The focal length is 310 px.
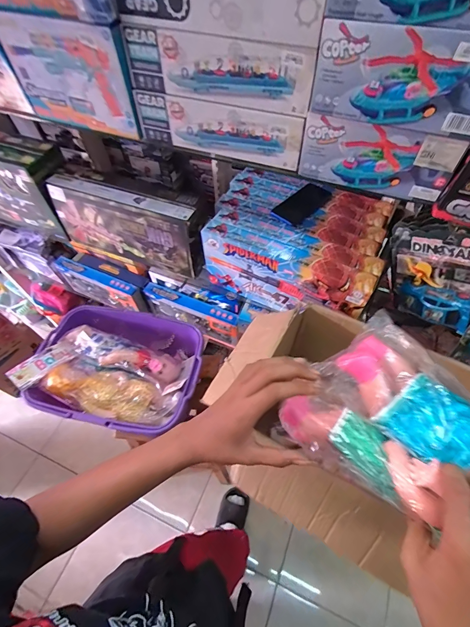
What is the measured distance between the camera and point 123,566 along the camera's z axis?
536mm

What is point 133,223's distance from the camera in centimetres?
81.9

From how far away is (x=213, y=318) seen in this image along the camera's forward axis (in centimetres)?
101.3

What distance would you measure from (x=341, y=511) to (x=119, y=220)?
81.2 centimetres

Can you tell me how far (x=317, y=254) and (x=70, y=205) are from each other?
0.66 metres

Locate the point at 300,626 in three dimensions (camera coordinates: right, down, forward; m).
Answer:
(0.245, 1.168, 1.159)

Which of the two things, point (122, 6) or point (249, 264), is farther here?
point (249, 264)

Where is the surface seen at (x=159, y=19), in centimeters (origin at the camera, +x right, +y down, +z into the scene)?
(-10.1, -39.4, 41.5)

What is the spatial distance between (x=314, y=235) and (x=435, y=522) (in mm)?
568

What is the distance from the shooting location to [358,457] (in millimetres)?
351

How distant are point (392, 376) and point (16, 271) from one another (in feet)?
5.16

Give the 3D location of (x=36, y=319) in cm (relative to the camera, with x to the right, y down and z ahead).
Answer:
(-108.1, 3.0, 168.9)

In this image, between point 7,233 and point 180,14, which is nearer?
point 180,14

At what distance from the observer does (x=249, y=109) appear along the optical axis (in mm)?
461

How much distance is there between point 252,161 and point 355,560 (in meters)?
0.69

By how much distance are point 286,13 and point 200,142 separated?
0.21 m

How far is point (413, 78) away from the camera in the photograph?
1.158 ft

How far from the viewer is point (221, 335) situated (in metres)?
1.09

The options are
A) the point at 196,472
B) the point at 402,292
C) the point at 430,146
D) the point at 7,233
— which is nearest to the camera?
the point at 430,146

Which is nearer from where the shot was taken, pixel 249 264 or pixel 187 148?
pixel 187 148

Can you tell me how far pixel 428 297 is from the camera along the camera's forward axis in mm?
647

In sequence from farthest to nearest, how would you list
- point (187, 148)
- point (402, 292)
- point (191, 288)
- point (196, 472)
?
point (196, 472) > point (191, 288) > point (402, 292) > point (187, 148)

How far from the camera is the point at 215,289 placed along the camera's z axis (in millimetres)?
970
